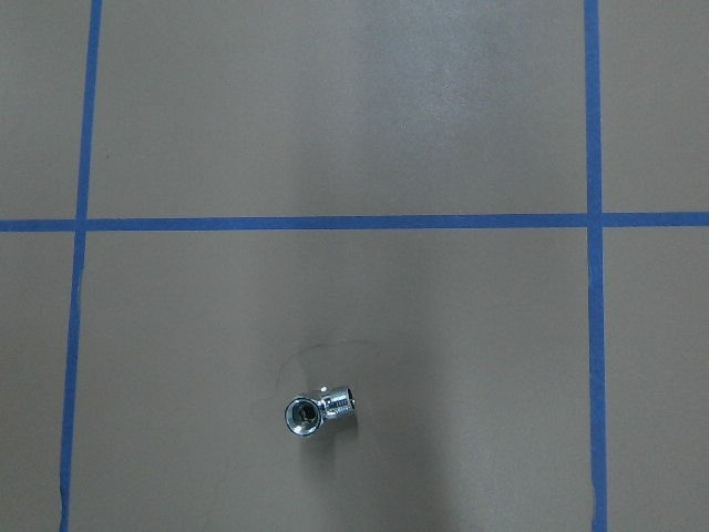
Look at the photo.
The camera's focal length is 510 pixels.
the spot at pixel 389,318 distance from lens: 382mm.
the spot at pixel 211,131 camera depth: 413mm.
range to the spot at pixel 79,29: 437mm.
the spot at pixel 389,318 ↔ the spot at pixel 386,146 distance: 131mm.
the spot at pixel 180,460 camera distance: 397mm.
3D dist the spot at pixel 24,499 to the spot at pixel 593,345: 460mm.
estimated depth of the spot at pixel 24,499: 413mm.
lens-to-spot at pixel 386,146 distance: 392mm.
